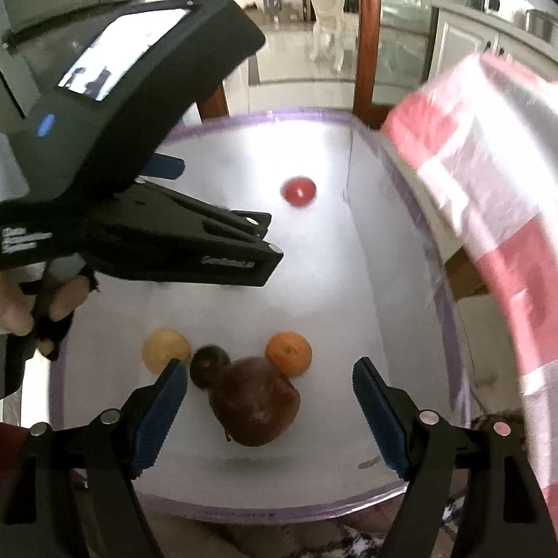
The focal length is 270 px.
**Turn the photo upside down with a half-turn. Is the large brown-red fruit near x=256, y=404 then to the right or left of the pale yellow fruit near x=165, y=349?**
Left.

**To centre the pale yellow fruit near x=165, y=349 in the photo, should the camera be panned right or left?**
Left.

**A list of the two items meant to run from left to right was accidentally written right to left. Which item heads that mistaken list, the dark fruit near x=207, y=362 or the red tomato near x=298, y=191?**
The red tomato.

**Quick one: tapping the dark fruit near x=207, y=362 to move it farther from the red tomato near x=298, y=191. left or right side, as seen in the image?**
Right.

